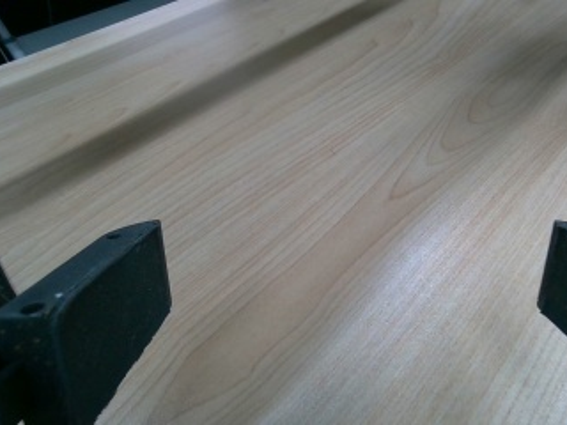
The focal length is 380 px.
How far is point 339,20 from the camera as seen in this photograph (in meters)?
0.356

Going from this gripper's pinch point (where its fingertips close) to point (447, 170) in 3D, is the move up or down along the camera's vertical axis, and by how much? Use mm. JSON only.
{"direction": "up", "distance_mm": 27}

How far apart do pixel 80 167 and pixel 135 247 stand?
0.187 meters

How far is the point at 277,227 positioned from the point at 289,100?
0.390 ft

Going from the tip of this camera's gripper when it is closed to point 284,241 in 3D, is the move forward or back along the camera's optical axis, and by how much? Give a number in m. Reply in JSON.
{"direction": "forward", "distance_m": 0.054}

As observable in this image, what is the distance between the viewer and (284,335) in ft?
0.439

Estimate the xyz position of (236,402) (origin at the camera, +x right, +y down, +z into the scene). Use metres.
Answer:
(-0.014, 0.059, 0.120)

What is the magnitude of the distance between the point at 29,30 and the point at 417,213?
190.2 cm

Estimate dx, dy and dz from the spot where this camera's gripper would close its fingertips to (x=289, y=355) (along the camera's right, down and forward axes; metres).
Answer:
(-0.017, 0.041, 0.017)

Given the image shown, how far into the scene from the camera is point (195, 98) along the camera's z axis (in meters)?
0.285

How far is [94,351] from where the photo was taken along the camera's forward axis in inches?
2.72

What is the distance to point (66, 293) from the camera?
65 millimetres

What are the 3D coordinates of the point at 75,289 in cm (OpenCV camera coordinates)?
(-3.4, 1.3, 6.6)

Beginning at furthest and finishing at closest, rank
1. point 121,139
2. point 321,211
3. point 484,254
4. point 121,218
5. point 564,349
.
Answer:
point 121,139 → point 121,218 → point 321,211 → point 484,254 → point 564,349

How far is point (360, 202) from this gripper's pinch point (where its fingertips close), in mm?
66

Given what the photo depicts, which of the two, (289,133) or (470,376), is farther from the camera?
(289,133)

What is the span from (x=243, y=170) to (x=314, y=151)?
40 mm

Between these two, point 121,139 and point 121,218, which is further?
point 121,139

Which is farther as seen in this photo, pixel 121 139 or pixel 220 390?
pixel 121 139

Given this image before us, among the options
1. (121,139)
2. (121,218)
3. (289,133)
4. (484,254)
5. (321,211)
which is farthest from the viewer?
(121,139)

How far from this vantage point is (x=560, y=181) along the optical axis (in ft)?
0.527

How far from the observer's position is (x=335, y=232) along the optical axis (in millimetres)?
164

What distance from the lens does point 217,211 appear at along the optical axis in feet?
0.618

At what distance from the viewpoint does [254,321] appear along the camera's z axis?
0.460 feet

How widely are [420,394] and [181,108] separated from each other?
236 mm

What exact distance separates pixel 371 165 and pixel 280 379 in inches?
4.46

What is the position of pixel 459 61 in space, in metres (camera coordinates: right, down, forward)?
(0.123, -0.106, 0.257)
